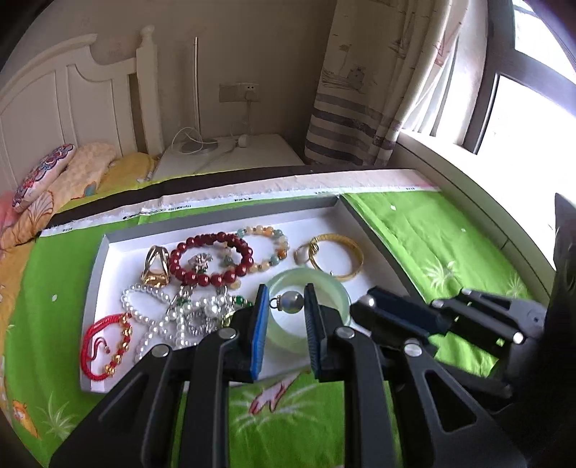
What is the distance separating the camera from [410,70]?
348 millimetres

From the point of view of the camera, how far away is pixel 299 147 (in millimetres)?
1019

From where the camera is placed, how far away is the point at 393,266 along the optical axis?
0.648ft

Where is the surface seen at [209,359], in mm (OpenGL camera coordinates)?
(-26, -41, -63)

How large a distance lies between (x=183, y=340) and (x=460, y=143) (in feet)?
3.26

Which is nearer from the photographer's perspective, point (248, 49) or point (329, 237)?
point (329, 237)

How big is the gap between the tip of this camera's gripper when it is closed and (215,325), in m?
0.07

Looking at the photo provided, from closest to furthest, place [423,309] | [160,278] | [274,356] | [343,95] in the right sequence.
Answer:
[423,309] → [274,356] → [160,278] → [343,95]

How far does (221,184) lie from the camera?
31.9 centimetres

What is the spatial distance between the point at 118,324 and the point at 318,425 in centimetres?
18.3

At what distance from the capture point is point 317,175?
0.37 meters

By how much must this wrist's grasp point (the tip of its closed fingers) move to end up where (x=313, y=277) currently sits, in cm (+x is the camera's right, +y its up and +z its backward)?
(2.3, -0.1, -6.1)

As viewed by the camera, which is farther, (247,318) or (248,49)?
(248,49)

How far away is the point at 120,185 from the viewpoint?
1.868 feet

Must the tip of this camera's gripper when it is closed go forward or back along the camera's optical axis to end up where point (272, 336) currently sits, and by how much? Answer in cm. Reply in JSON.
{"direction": "forward", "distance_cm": 2.1}

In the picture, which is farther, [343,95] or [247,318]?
[343,95]

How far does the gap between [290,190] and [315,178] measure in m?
0.06

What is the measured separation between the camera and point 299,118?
92.0cm

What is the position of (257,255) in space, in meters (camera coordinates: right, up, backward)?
(-0.029, -0.019, -0.223)

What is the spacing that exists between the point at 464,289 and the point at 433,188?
0.38m

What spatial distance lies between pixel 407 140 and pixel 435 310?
21.13 inches

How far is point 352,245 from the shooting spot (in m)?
0.24

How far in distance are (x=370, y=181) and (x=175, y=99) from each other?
0.82m

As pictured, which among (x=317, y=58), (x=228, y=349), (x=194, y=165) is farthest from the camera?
(x=317, y=58)

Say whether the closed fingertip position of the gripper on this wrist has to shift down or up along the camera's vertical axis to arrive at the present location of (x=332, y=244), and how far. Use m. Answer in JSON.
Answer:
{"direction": "up", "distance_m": 0.026}

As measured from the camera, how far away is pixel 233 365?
6.7 centimetres

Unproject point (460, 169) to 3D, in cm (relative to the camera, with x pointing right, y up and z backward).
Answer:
(37.9, 14.9, -35.9)
